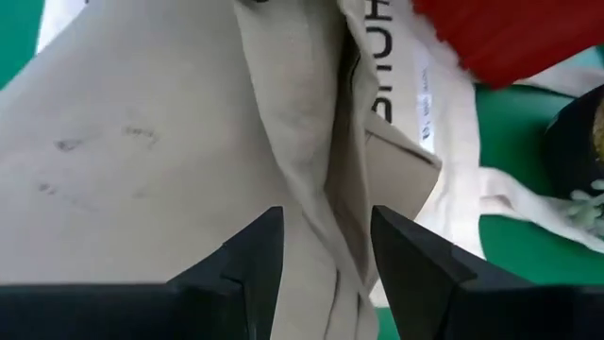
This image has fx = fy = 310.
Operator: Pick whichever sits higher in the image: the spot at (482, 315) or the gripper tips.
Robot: the gripper tips
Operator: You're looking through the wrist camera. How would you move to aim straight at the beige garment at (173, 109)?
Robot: left by 9.6cm / up by 2.3cm
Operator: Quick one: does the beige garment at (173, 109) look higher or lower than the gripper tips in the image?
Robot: higher
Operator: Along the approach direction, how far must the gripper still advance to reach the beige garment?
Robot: about 10.5cm
